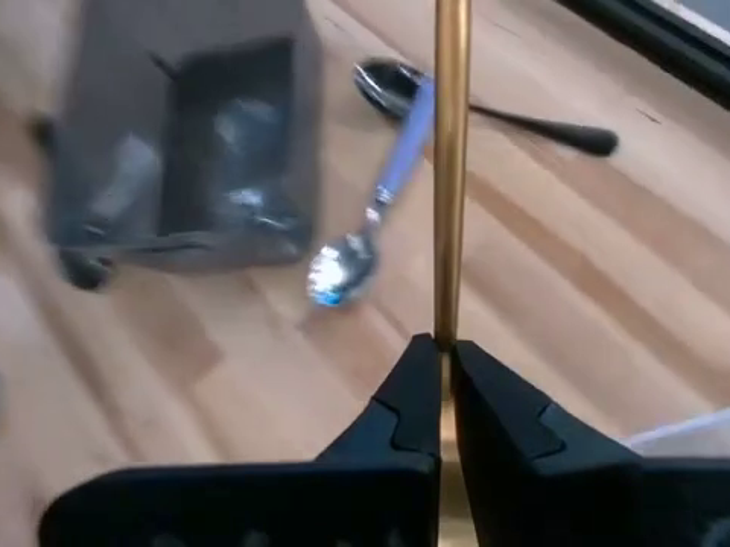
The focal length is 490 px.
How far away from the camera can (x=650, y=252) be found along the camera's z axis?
266 mm

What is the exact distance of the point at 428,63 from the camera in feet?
1.11

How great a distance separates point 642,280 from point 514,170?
0.10 meters

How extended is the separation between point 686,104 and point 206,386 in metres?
0.34

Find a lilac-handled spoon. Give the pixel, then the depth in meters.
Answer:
[374, 225], 0.316 meters

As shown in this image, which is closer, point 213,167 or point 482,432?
point 482,432

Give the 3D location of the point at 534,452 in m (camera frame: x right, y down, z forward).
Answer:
(0.021, 0.022, 0.059)

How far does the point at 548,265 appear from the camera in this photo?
0.28 meters

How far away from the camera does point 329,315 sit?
30.9 centimetres

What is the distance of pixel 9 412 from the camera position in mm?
355

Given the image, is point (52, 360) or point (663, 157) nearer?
point (663, 157)

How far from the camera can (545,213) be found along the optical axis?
0.946ft

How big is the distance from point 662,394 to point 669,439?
0.075 feet

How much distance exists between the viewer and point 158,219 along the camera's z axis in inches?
14.19

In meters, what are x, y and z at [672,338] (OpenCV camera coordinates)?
(0.166, 0.035, 0.251)

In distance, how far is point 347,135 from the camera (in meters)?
0.34

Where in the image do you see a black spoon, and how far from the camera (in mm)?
(499,111), 313 mm

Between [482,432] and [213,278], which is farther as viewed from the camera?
[213,278]

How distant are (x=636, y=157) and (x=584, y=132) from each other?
0.03 metres
